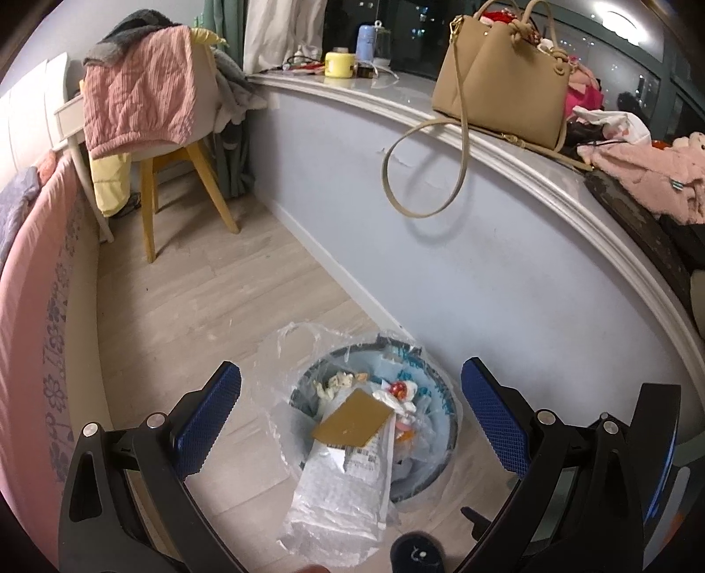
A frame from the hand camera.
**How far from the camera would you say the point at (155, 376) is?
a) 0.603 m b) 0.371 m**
a

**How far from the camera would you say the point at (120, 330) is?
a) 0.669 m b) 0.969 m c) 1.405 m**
a

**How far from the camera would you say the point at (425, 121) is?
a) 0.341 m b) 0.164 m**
a

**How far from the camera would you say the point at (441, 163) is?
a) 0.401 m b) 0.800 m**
a

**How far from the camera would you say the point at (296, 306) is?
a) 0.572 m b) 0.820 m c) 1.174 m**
b

